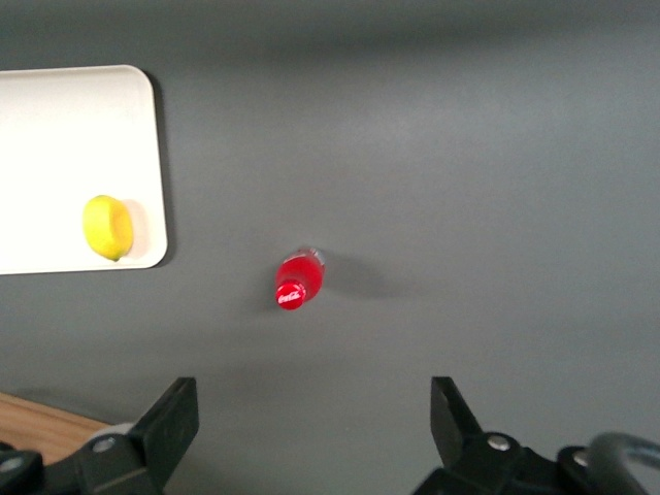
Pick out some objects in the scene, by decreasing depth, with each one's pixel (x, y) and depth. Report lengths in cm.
brown wooden board: [55, 433], 53.8 cm
white tray: [69, 137], 52.6 cm
yellow lemon: [107, 226], 49.1 cm
red coca-cola bottle: [299, 278], 41.4 cm

